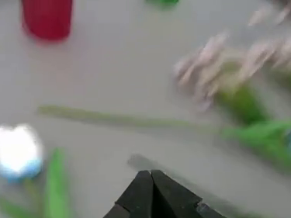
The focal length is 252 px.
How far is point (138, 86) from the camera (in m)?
0.30
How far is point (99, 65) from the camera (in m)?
0.30
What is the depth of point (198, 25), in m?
0.40
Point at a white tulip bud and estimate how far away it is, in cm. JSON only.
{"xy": [18, 150], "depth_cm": 20.1}
